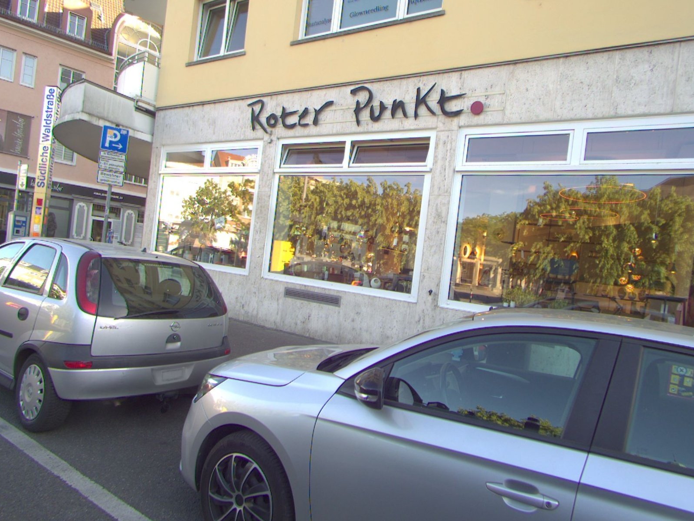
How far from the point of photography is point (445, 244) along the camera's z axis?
6.36 metres

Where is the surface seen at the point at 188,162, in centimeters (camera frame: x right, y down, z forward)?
(-397, -235, 1094)

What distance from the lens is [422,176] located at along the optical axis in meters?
6.69

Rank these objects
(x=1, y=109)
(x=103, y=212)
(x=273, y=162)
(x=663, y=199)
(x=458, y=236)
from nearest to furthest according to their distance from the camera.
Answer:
1. (x=458, y=236)
2. (x=273, y=162)
3. (x=663, y=199)
4. (x=1, y=109)
5. (x=103, y=212)

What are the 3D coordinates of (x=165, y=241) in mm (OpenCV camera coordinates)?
(-4370, -432, 10523)

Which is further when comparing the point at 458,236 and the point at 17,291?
the point at 458,236

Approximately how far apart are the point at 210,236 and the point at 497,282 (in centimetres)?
725

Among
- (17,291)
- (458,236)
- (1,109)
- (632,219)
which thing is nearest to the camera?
(17,291)

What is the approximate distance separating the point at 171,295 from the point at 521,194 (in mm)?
9817

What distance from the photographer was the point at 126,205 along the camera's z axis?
2593cm

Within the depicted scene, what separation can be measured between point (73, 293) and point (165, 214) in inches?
305

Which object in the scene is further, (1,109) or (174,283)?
(1,109)

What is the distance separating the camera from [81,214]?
2471 cm

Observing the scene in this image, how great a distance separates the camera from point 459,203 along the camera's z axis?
6.29 meters

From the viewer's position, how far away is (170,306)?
12.2 feet

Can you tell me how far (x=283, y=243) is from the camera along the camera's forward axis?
28.4 ft

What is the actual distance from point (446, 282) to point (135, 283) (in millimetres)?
4255

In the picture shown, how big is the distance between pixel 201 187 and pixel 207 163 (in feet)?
6.69

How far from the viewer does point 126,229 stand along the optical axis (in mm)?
26066

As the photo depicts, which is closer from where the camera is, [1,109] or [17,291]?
[17,291]

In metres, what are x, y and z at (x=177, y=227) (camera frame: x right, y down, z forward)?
(-4.23, -0.79, 10.89)

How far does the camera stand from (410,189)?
12.9 meters

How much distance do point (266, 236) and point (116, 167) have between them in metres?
2.82
